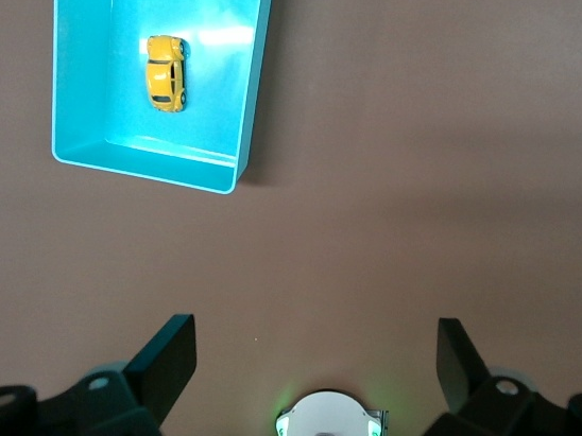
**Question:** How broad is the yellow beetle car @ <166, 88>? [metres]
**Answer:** Probably around 0.047 m.

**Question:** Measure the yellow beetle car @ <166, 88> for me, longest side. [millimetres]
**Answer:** Estimated 104 mm.

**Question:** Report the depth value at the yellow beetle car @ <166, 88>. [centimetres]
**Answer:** About 56.6 cm.

